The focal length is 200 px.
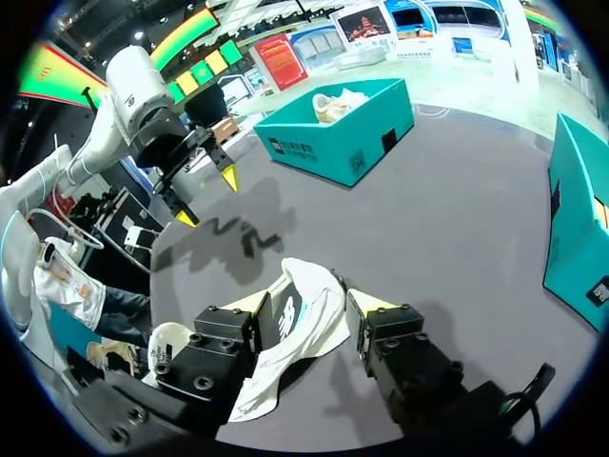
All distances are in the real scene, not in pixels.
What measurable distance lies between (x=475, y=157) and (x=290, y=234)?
0.42 m

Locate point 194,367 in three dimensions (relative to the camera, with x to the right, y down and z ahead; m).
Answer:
(-0.041, 0.054, 0.049)

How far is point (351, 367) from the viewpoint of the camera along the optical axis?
0.631 ft

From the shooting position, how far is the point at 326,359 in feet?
0.69

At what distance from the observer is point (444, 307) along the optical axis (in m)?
0.19

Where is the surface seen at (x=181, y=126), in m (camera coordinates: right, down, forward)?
(-0.197, -0.143, 0.242)

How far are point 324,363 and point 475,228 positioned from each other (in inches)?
11.24

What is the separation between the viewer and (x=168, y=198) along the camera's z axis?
0.26m

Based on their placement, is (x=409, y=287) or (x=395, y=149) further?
(x=395, y=149)

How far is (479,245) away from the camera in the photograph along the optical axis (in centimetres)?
20.9

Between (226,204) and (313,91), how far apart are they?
0.50 metres

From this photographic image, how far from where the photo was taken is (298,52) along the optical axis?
213.76 inches

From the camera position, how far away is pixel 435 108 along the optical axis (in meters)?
0.48

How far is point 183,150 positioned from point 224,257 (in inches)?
10.43

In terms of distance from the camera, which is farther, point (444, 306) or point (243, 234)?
point (243, 234)

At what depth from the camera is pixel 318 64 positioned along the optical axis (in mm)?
5751

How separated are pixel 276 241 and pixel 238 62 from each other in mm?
7665

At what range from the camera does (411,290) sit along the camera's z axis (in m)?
0.22

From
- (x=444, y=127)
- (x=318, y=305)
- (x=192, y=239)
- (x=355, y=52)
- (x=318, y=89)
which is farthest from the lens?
(x=355, y=52)

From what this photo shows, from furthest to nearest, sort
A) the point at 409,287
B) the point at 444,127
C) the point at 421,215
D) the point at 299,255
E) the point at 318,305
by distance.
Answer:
1. the point at 444,127
2. the point at 299,255
3. the point at 421,215
4. the point at 409,287
5. the point at 318,305

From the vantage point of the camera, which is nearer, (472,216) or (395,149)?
(472,216)

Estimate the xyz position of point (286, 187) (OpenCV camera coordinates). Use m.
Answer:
(-0.055, -0.081, 0.506)

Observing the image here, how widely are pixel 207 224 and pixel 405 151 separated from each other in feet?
1.92
